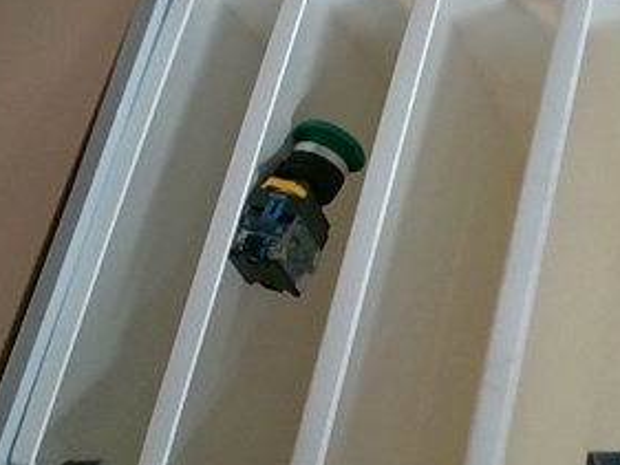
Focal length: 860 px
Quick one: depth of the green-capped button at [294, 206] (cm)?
approx. 38.0 centimetres

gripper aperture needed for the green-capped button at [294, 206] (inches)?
approx. 1.5 inches

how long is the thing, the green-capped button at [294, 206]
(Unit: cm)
approx. 8.3 centimetres

